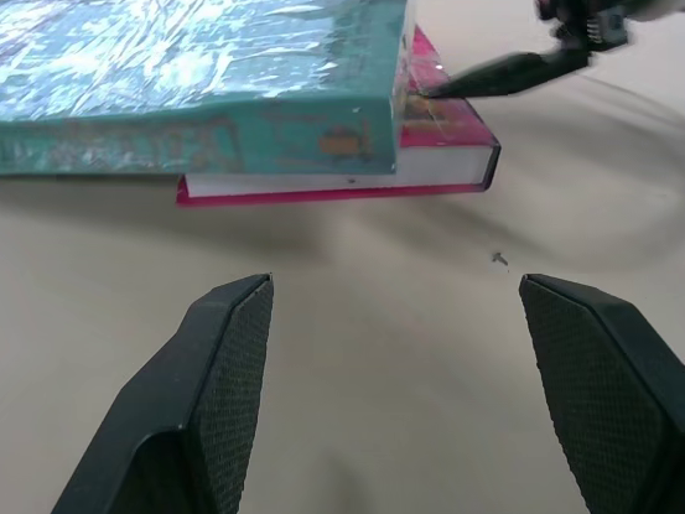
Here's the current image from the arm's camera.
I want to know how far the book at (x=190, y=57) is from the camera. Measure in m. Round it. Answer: 0.20
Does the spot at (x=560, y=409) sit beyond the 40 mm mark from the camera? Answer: Yes.
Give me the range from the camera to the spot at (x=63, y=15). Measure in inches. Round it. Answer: 10
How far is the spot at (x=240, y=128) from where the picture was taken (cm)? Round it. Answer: 17
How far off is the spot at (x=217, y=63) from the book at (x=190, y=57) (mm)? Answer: 16
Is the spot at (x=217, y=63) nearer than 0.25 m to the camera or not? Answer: Yes.
